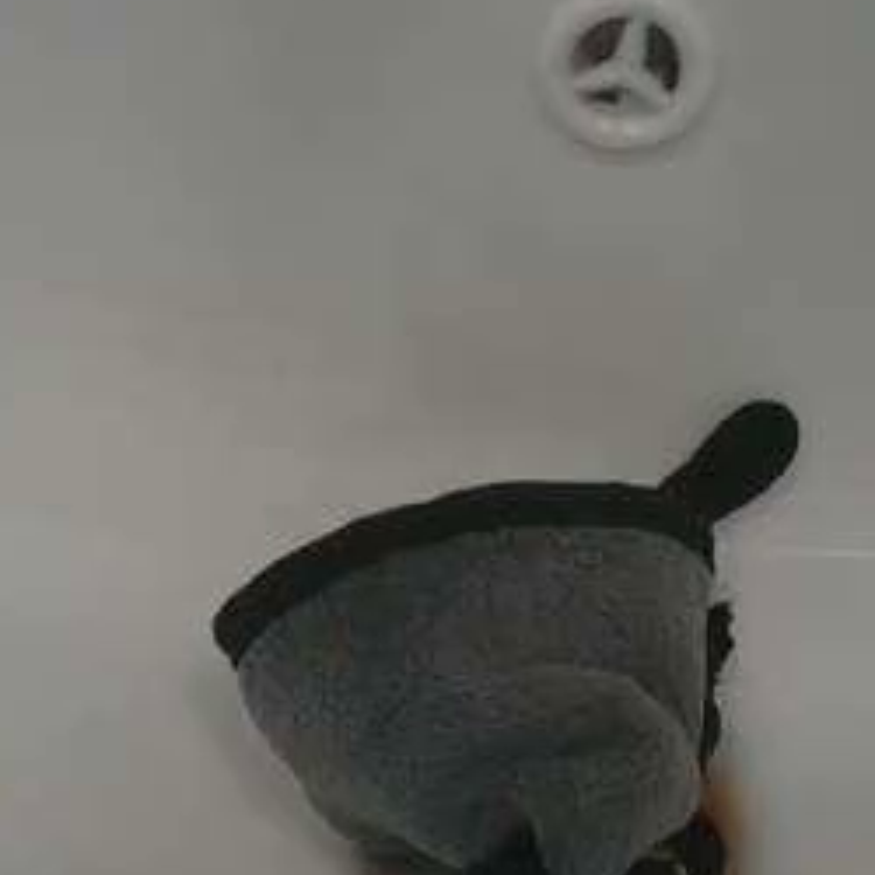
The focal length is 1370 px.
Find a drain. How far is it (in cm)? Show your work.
Pixel: (624, 50)
Edges: (540, 64), (712, 64)
Span in pixels = 712 - 540 = 172 px
Actual span ~ 2.7 cm
Distance = focal length * actual span / span in pixels = 1370 * 2.7 / 172 = 21.5 cm
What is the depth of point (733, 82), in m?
0.21
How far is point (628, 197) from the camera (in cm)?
22.6
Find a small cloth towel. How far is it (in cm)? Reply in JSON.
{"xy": [575, 726], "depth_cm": 17.8}
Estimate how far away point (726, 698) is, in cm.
25.4
